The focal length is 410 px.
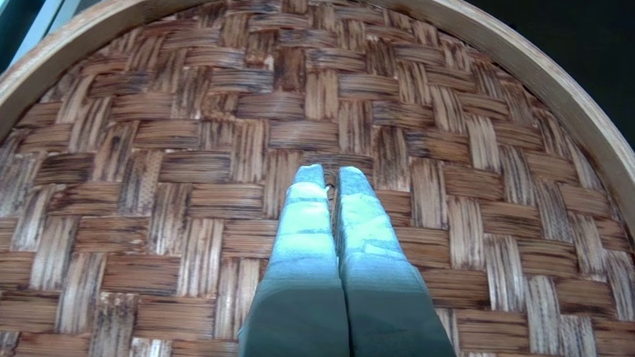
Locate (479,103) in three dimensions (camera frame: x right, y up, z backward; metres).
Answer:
(0.068, 0.031, -0.179)

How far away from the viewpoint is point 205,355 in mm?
126

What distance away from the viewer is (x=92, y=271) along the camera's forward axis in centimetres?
13.4

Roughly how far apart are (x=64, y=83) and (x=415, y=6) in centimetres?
16.0

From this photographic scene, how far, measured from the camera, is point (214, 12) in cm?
19.2

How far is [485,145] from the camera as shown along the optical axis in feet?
0.554

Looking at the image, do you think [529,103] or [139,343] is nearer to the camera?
[139,343]

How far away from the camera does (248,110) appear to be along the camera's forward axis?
6.55 inches

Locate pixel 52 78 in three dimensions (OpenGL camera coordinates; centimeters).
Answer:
(-11.1, 4.2, -16.8)

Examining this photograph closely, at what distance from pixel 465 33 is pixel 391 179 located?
3.40 inches

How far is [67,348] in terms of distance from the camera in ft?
0.407

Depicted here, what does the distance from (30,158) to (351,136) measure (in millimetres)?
124

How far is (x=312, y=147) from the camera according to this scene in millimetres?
160

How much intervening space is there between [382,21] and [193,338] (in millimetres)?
159

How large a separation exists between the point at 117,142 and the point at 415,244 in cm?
11.8

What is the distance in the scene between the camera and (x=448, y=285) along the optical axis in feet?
0.473

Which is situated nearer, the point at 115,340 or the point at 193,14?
the point at 115,340

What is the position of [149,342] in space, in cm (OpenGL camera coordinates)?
(-5.4, -5.2, -12.6)

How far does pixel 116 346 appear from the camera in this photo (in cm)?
12.5

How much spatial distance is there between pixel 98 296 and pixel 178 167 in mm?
52
